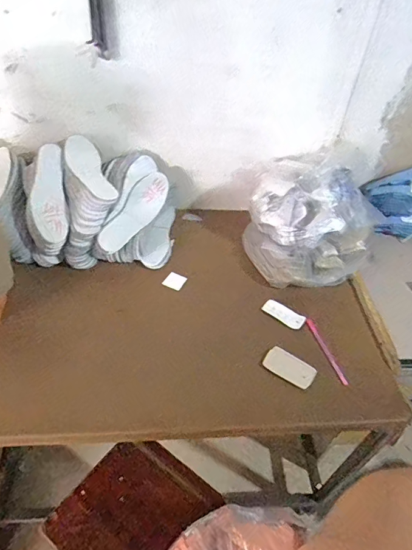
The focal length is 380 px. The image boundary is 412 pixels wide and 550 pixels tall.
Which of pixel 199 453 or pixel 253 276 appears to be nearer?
pixel 253 276

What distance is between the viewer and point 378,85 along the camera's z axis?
104.3 cm

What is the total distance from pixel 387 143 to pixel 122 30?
2.627ft

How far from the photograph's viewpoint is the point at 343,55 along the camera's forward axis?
3.182ft

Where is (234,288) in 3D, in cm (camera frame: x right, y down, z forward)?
(7.7, 3.6, 100.3)

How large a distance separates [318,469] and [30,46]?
4.836 ft

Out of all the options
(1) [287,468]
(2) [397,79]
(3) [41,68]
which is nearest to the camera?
(3) [41,68]

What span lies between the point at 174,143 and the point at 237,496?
1.22 metres

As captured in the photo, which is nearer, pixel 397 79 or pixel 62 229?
pixel 62 229

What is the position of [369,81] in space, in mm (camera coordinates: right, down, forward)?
(445, -528, 1031)

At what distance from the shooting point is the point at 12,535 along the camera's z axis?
112.4 centimetres

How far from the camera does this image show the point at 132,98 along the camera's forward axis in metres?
1.00

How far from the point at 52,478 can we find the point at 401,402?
1.12 meters

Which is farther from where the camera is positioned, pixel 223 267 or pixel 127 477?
pixel 223 267

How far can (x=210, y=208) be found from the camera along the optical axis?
1.23 metres

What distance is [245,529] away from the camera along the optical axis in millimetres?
646

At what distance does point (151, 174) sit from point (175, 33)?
33.8cm

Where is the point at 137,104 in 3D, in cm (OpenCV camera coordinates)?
(-18.3, -45.6, 101.5)

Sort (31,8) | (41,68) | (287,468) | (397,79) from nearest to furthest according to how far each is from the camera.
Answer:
(31,8) < (41,68) < (397,79) < (287,468)

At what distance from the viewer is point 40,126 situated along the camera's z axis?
1042 millimetres

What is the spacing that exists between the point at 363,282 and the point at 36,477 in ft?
3.90

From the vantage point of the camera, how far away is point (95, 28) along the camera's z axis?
33.78 inches

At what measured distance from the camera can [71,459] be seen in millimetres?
1363
